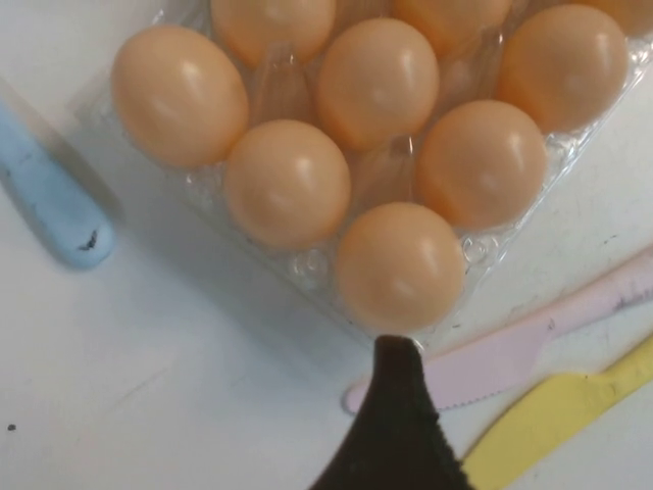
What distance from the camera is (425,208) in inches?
8.31

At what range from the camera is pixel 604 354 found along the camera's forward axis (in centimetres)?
25.1

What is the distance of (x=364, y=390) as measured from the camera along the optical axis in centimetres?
24.9

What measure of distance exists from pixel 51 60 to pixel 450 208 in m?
0.184

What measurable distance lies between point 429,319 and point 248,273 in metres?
0.087

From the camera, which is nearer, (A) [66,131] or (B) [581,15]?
(B) [581,15]

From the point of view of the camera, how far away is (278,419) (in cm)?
24.8

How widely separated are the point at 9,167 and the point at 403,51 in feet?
0.541

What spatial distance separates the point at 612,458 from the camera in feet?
0.805

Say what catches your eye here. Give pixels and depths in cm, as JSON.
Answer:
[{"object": "blue utensil", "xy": [51, 199], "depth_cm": 25.0}]

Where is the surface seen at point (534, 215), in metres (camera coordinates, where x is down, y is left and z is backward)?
(-0.015, -0.086, -0.260)

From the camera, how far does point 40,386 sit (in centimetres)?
24.8

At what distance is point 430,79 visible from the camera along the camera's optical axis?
0.209 meters

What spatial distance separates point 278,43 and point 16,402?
0.564 ft

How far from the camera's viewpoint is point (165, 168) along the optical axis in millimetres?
234

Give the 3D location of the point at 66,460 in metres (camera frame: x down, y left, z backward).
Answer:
(0.082, 0.102, -0.244)

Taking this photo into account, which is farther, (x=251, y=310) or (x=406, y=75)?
(x=251, y=310)
